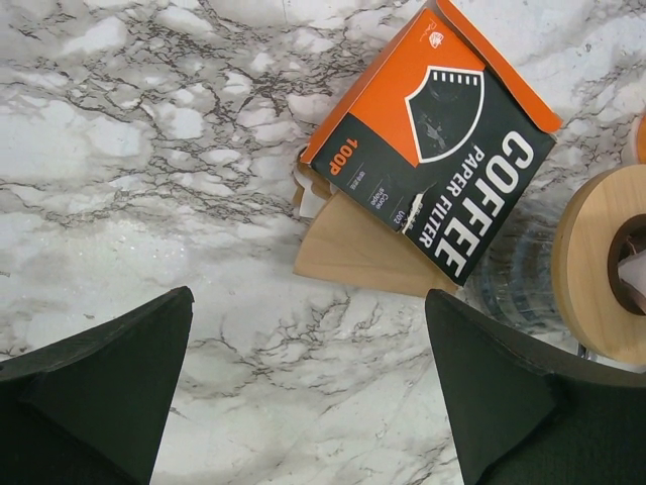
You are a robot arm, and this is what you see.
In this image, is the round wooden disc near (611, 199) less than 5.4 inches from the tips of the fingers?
No
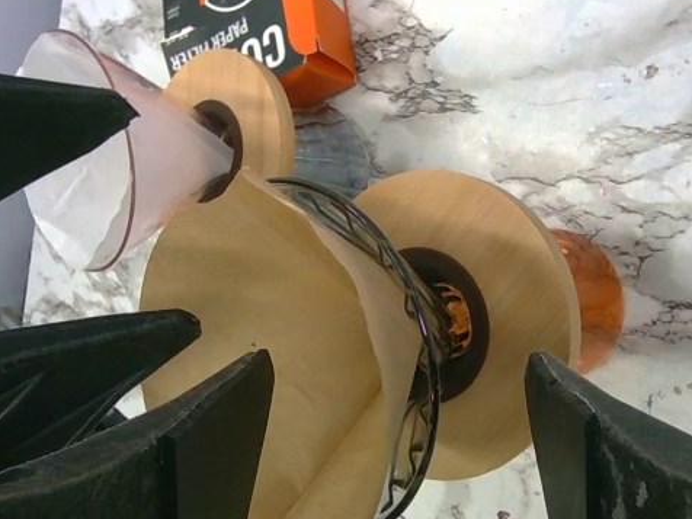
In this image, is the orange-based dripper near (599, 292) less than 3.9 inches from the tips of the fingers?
No
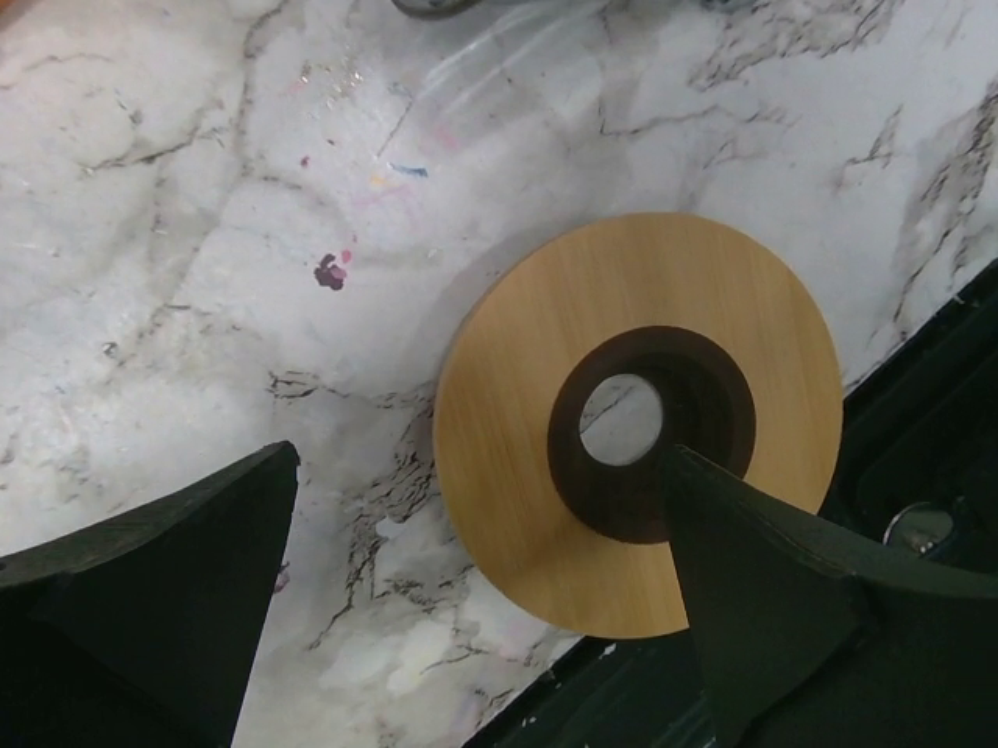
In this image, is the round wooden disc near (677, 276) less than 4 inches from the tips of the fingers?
Yes
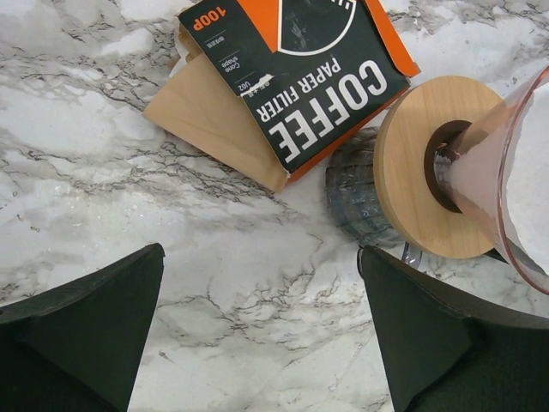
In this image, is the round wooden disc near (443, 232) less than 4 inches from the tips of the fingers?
No
